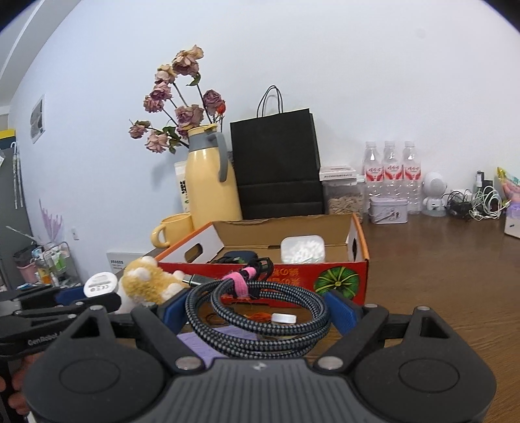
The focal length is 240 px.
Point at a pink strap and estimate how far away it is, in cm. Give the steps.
Position in the image: (240, 287)
Edges: (230, 273), (247, 296)
Size in the image = sqrt((247 - 230)**2 + (296 - 273)**2) = 29 px
True size ~ 1.9 cm
Distance from the camera = focal length * true size / size in the image = 240 * 1.9 / 29 = 15.7 cm
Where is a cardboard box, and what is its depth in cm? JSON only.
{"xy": [344, 272], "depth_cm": 28.1}
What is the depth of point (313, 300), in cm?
13.6
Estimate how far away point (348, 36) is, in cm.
54.2
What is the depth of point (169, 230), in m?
0.637
